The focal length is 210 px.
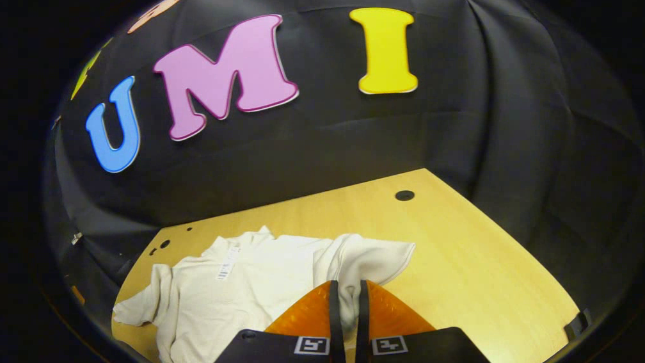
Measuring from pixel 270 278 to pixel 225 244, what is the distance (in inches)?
8.19

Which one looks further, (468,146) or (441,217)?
(468,146)

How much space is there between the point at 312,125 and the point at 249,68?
23.1 cm

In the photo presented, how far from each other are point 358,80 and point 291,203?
43.0cm

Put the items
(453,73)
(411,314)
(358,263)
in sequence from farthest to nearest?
(453,73)
(358,263)
(411,314)

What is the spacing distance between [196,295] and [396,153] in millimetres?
673

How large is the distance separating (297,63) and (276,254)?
0.488 metres

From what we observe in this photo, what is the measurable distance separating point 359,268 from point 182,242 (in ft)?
2.169

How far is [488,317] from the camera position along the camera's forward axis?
14.2 centimetres

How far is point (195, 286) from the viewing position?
0.349m

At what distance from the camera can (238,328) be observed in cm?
23.0

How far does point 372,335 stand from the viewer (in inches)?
2.47

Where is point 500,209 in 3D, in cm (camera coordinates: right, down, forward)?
(56.4, 9.3, 47.2)

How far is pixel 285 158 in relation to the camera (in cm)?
54.7

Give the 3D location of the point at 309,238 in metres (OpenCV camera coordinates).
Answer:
(-0.030, 0.138, 0.427)

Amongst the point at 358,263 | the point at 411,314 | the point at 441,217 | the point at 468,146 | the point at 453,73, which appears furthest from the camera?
the point at 468,146

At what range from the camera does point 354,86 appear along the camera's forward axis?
452 millimetres

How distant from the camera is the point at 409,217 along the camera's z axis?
1.347 ft

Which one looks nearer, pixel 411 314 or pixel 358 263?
pixel 411 314

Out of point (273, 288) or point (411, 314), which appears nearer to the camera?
point (411, 314)

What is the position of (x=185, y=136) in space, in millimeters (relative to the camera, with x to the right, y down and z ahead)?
(-372, -141, 451)

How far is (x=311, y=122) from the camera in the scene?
1.619 feet

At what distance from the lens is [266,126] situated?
0.484 m
